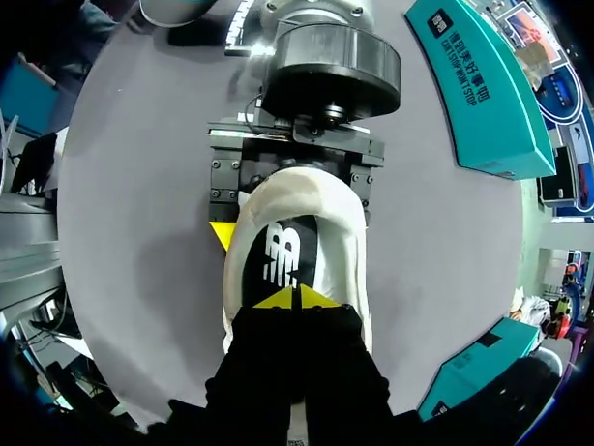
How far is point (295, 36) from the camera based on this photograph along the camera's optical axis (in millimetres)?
60

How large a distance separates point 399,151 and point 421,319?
0.229m

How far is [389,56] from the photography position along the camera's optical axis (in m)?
0.061

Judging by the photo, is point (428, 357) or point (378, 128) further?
point (428, 357)

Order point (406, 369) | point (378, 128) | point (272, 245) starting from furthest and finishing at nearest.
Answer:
1. point (406, 369)
2. point (378, 128)
3. point (272, 245)

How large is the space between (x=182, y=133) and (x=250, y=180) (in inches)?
3.72

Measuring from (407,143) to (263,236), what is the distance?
0.206 m

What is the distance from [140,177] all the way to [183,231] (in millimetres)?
80

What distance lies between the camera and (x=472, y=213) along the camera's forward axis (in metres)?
0.239

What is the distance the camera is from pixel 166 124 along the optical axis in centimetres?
17.1

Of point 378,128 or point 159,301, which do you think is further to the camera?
point 378,128

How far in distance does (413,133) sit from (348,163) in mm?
140

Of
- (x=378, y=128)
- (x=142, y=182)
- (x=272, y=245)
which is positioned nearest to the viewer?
(x=272, y=245)

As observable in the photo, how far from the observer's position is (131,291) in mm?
168

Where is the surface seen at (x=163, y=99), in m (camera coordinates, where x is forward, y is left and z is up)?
(0.168, 0.155, 0.141)

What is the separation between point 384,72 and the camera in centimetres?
6.3

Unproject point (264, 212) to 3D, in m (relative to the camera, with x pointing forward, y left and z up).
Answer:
(0.094, 0.015, 0.005)

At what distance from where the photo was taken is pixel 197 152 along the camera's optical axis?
17.9 cm

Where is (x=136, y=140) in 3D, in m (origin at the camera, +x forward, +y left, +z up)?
(0.165, 0.181, 0.090)

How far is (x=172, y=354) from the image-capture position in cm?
17.7

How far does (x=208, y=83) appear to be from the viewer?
176 mm

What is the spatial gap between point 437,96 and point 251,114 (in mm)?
308

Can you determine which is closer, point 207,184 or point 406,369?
point 207,184
